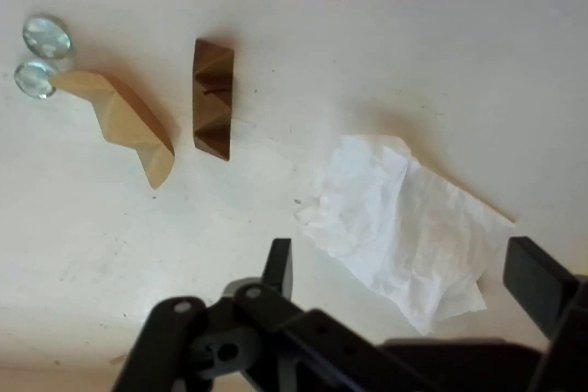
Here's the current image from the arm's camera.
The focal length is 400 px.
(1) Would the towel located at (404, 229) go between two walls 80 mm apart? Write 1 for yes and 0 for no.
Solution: 0
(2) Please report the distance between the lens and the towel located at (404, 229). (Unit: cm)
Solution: 28.0
